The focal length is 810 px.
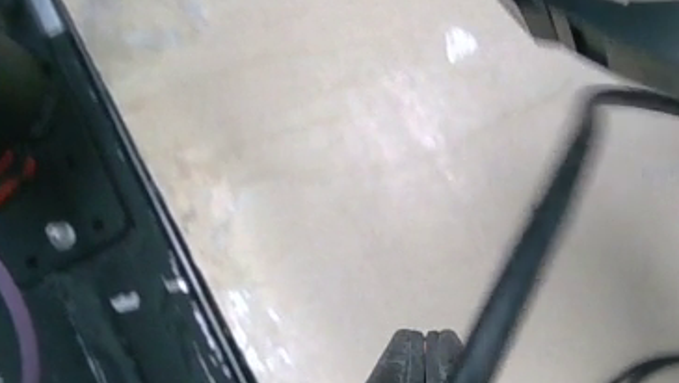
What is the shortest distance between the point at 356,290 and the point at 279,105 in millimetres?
112

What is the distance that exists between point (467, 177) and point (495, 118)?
3.5cm

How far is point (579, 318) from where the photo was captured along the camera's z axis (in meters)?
0.384

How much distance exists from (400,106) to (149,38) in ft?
0.498

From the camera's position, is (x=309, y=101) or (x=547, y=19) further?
(x=309, y=101)

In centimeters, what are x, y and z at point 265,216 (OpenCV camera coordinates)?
(-3.8, 1.4, 43.5)

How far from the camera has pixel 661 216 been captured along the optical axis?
0.388 meters

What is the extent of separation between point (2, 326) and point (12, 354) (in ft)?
0.053

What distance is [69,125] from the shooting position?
46.5 cm

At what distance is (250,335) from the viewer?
419mm

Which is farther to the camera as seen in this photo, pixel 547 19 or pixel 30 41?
pixel 30 41

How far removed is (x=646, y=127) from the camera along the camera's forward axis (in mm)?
402

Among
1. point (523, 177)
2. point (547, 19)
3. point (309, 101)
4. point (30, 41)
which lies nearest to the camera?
point (547, 19)

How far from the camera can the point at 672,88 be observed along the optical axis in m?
0.174

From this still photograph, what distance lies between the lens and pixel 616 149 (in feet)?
1.320

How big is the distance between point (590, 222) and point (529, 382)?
0.086 metres

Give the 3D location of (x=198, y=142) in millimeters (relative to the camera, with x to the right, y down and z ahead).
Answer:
(-75, -26, 456)

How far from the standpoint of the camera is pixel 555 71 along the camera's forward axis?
42.1 cm

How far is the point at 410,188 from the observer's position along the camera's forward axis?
42.2cm

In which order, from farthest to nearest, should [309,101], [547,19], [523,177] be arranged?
[309,101] > [523,177] > [547,19]

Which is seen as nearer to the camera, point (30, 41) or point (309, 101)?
point (309, 101)

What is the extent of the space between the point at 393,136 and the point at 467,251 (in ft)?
0.243

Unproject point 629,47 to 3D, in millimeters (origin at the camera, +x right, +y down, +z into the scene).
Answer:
(63, -31, 172)
